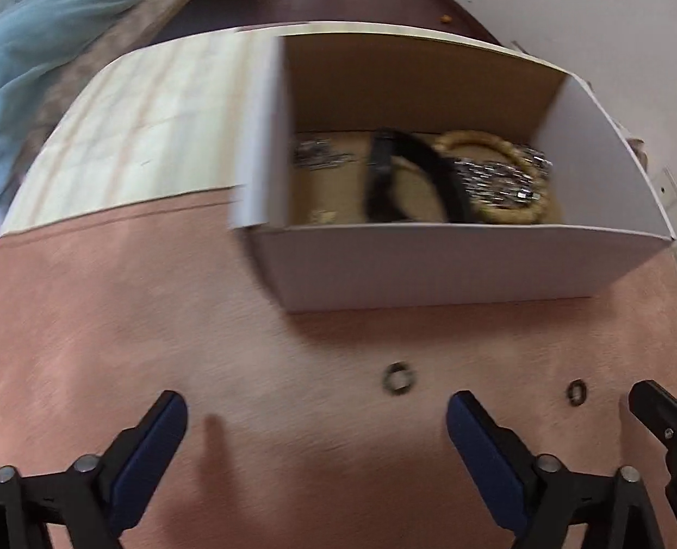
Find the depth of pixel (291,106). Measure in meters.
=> 0.172 m.
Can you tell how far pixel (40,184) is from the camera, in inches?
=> 7.3 in.
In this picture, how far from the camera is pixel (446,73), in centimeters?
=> 15.4 cm.
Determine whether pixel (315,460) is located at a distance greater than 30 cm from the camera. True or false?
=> False.
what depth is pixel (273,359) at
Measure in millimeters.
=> 138 mm.
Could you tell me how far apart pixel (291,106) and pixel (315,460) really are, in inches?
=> 7.1 in.
